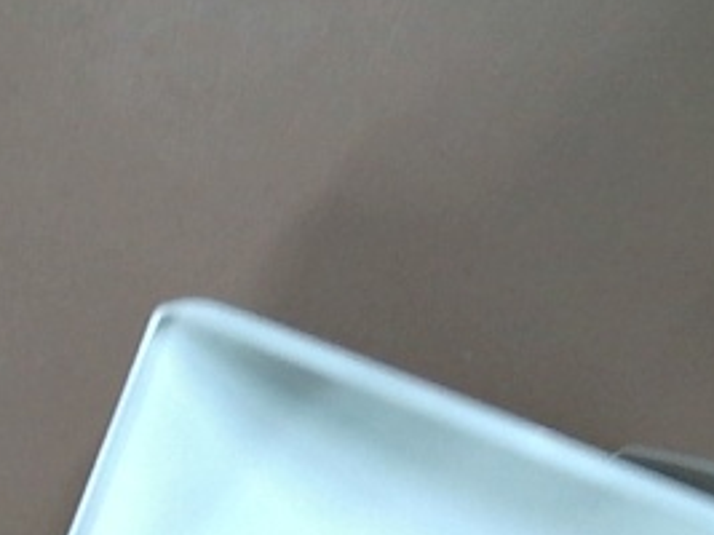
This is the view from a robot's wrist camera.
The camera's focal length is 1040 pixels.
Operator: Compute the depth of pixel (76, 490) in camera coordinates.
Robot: Approximately 305 mm.
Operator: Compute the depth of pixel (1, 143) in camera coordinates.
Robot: Approximately 303 mm.
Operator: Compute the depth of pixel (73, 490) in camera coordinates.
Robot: Approximately 305 mm.
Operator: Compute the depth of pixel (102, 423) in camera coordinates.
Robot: Approximately 307 mm.
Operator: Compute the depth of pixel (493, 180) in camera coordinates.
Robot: Approximately 332 mm.
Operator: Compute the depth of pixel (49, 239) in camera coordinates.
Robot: Approximately 305 mm.
